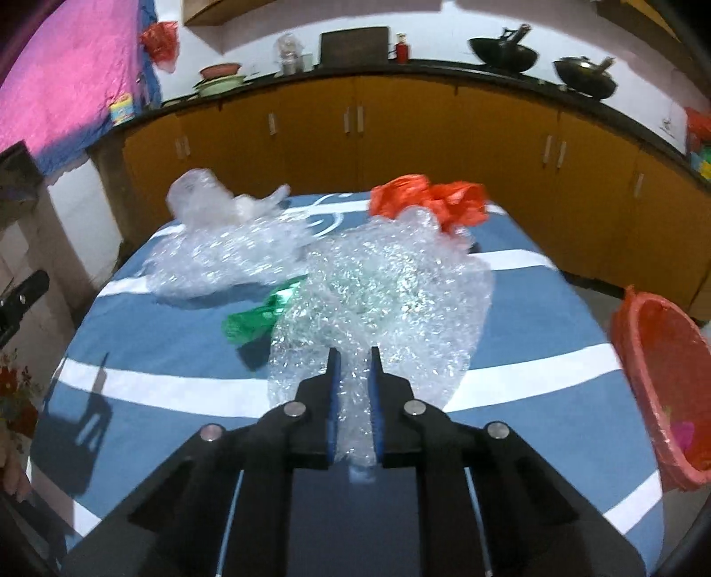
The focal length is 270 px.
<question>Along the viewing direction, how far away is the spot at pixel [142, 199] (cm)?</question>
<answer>89.3 centimeters</answer>
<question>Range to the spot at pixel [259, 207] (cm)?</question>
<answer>29.8 centimeters</answer>
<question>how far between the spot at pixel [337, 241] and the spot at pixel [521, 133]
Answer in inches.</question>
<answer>36.6 inches</answer>
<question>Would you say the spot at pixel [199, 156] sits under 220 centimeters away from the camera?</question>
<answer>yes</answer>
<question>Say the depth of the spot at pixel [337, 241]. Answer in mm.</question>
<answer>182 millimeters</answer>
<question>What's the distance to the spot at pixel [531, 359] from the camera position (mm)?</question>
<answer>163 millimeters</answer>
